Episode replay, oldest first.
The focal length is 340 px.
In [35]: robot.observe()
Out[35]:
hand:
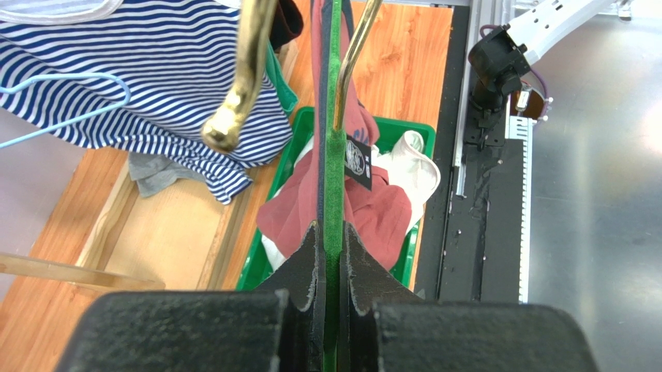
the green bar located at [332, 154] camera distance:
0.11 m
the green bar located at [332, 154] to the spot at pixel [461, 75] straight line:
0.67 m
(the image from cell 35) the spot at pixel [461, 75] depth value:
0.68 m
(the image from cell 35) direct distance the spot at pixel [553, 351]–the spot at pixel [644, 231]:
0.68 m
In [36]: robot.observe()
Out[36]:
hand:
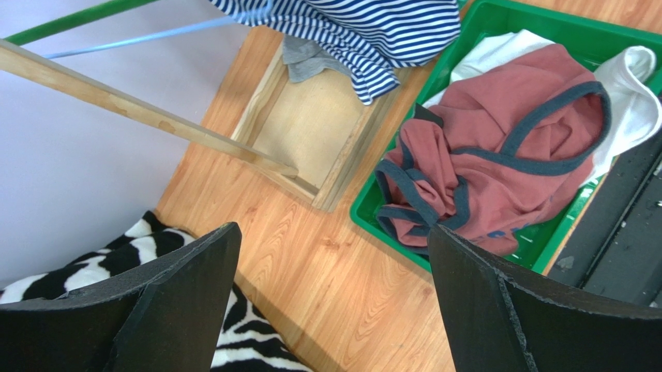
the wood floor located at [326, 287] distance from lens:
0.56 m
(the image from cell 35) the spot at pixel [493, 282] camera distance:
0.52 m
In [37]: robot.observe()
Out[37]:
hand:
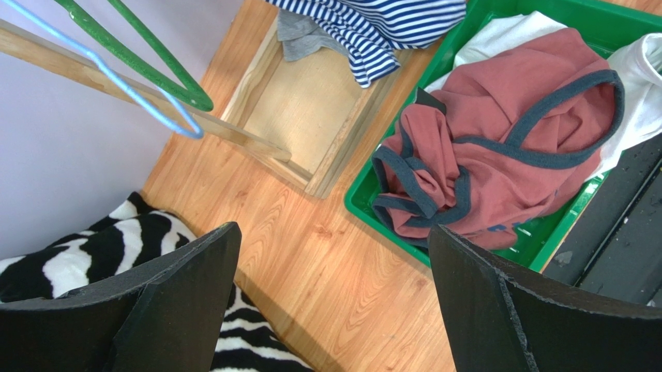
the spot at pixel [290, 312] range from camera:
0.55 m
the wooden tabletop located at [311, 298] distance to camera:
0.54 m
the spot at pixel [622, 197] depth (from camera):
0.41 m
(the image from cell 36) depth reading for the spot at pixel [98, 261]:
0.56 m
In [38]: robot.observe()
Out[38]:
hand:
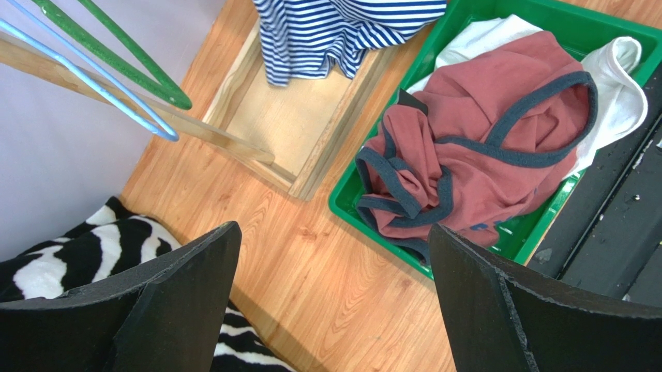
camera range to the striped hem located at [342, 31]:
0.50 m
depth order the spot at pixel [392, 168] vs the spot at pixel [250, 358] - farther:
the spot at pixel [250, 358]
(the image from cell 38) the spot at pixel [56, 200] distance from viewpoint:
0.61 m
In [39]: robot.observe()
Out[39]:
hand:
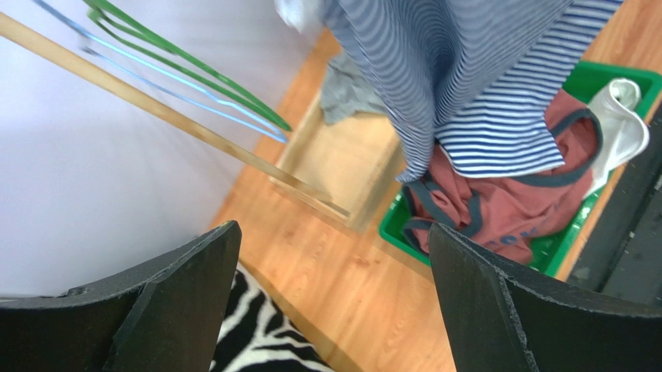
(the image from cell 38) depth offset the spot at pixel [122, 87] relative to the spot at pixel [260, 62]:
-0.29 m
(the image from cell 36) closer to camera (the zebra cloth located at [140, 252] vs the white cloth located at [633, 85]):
the white cloth
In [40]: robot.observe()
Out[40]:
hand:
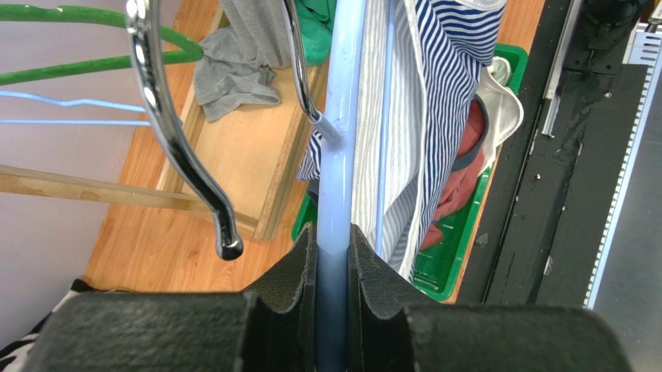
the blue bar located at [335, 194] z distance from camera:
0.12 m
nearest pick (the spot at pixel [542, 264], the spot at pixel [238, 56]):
the spot at pixel [542, 264]
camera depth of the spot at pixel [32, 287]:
0.61 m
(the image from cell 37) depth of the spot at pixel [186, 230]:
0.64 m
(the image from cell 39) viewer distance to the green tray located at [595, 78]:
0.48 m
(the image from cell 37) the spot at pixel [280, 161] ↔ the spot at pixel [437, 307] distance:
0.32 m
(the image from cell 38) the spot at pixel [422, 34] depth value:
0.52 m
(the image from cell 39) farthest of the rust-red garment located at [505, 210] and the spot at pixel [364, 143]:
the spot at pixel [364, 143]
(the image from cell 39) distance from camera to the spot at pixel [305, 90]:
0.84 m
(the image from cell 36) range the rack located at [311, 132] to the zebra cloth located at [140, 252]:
0.37 m
